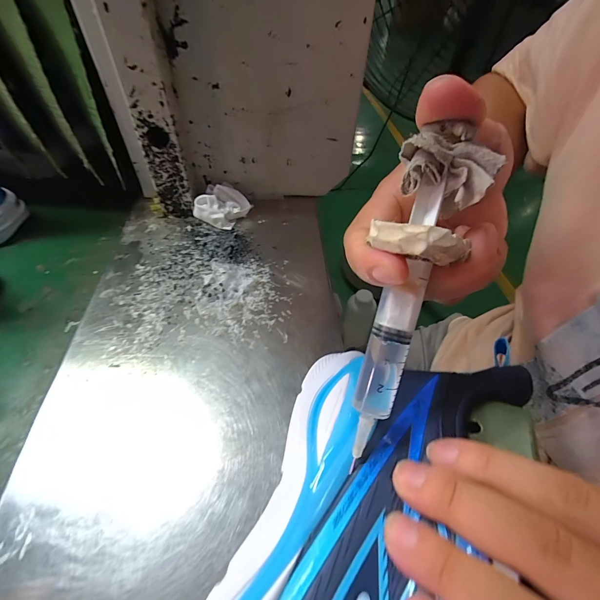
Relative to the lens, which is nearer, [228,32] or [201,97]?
[228,32]

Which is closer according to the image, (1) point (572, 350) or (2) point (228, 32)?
(1) point (572, 350)

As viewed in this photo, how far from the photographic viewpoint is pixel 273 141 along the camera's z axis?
0.38m

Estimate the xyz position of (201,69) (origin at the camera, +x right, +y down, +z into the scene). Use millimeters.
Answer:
(-97, -228, 318)

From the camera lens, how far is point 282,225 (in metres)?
0.40

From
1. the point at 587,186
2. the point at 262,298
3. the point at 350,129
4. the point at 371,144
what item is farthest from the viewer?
the point at 371,144

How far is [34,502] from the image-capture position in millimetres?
202

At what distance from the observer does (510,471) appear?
0.380ft

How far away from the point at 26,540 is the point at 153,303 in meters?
0.18

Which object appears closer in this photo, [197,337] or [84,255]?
[197,337]

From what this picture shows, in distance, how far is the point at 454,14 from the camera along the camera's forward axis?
66.3 centimetres

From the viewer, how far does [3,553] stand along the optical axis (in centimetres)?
18.4

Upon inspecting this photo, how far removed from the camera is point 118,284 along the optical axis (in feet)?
1.06

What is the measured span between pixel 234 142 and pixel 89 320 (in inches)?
9.81

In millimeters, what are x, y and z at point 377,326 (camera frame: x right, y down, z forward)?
(33, 11, 135)

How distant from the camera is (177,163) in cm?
35.0

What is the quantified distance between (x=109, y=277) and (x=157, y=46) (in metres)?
0.22

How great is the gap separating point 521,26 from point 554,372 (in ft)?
2.80

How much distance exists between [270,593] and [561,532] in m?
0.10

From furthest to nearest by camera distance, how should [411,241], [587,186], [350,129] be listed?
[350,129]
[587,186]
[411,241]

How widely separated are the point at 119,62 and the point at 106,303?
21.2 centimetres

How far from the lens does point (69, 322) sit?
32.0 cm

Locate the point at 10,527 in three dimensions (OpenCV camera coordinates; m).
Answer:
(-0.175, 0.137, 0.193)
